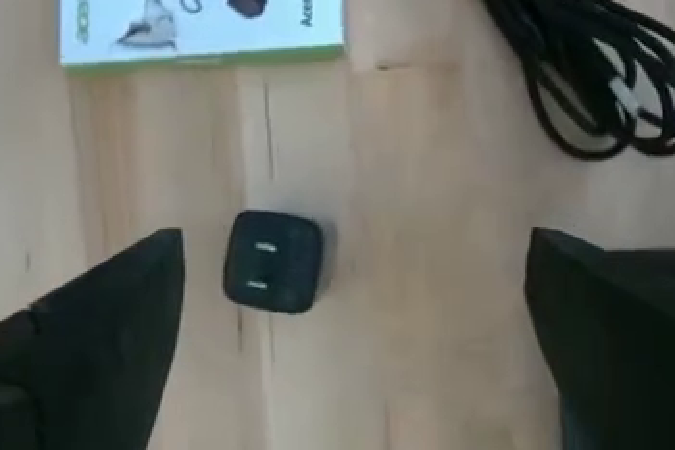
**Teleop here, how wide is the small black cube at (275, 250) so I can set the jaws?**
~0.031 m

